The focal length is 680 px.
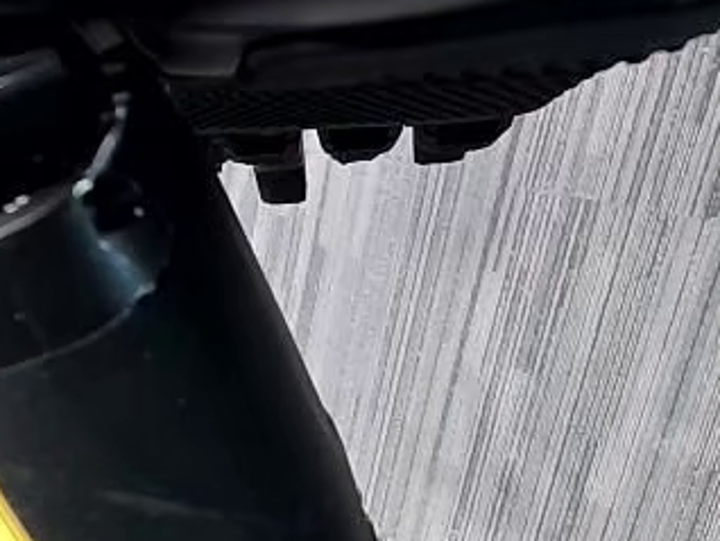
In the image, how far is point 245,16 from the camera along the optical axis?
61 millimetres

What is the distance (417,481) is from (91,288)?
0.828 m

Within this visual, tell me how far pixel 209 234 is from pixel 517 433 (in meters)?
0.722

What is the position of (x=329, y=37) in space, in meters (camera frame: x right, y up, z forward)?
(-0.003, 0.022, 0.065)

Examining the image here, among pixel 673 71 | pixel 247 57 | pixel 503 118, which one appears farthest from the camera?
pixel 673 71

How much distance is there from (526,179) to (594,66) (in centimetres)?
69.1

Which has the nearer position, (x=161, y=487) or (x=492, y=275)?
(x=161, y=487)

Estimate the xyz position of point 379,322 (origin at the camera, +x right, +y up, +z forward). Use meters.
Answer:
(0.022, -0.069, 0.899)

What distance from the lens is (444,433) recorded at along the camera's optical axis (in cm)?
81.9

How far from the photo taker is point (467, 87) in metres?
0.079

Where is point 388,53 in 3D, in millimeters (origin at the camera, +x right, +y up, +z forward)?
(2, 21, 69)

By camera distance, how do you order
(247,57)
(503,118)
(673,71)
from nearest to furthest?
(247,57)
(503,118)
(673,71)

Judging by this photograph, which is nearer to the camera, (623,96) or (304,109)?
(304,109)

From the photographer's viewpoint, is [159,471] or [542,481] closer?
[159,471]

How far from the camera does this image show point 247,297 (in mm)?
83

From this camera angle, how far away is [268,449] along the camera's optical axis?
83 mm

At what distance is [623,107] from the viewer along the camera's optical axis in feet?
2.224

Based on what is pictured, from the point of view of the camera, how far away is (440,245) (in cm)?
83.1

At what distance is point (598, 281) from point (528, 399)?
5.66 inches

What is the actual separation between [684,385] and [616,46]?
2.065 ft

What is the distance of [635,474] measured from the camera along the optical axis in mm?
665

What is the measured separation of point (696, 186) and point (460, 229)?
9.79 inches

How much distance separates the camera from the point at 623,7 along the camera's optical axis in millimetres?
69
